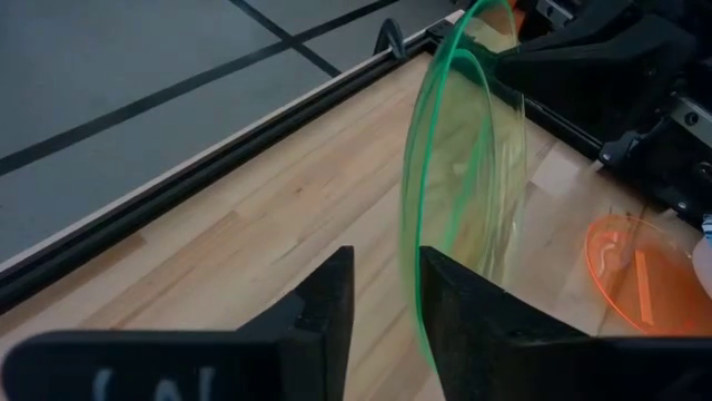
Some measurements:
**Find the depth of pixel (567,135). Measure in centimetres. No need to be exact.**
52 cm

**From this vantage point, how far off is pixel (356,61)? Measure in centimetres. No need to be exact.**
197 cm

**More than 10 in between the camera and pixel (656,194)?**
yes

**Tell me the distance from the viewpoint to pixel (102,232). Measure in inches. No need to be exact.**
12 in

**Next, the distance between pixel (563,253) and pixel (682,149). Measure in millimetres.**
204 mm

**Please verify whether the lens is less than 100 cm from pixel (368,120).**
yes

